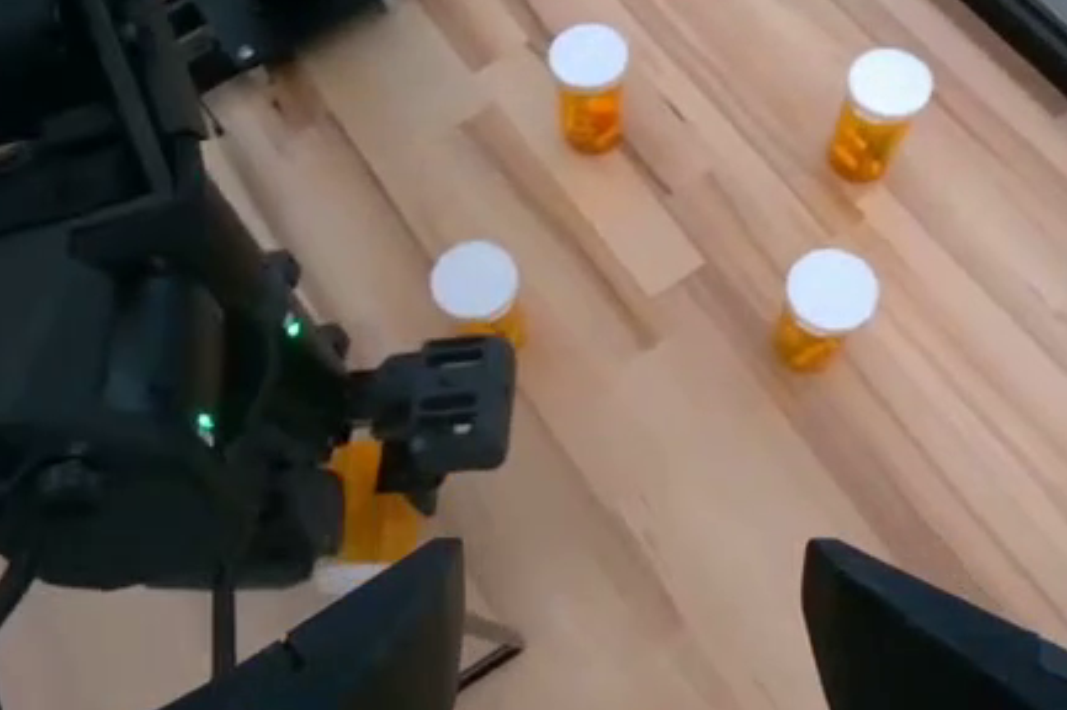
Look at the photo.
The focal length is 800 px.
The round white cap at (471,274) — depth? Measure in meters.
0.417 meters

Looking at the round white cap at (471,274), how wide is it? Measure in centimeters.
4.5 centimeters

